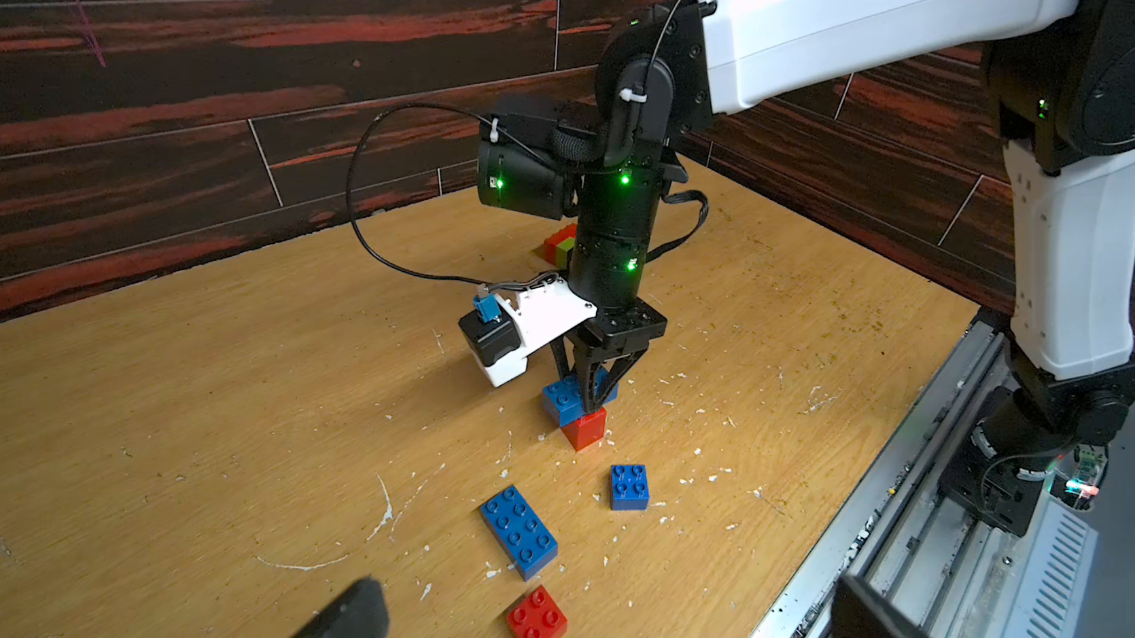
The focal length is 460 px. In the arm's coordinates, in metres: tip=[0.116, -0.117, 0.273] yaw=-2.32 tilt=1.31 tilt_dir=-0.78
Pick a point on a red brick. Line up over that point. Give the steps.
Red brick: at (584, 430)
Spot straight below the gripper: below the image
Error right in the image ≈ 0.011 m
Error up in the image ≈ 0.227 m
Image right, in the arm's axes = (cos(yaw), sin(yaw)) = (cos(-2.32), sin(-2.32)) = (-0.681, -0.732)
Image up, in the arm's axes = (-sin(yaw), cos(yaw)) = (0.732, -0.681)
Move = error right × image right + error up × image up = 0.011 × (-0.681, -0.732) + 0.227 × (0.732, -0.681) = (0.159, -0.163) m
Target = tip + move = (0.116, -0.117) + (0.159, -0.163) = (0.275, -0.280) m
Length of the move = √(0.159² + (-0.163)²) = 0.228 m
Lined up before moving (within 0.02 m)? 0.228 ≥ 0.02, so no
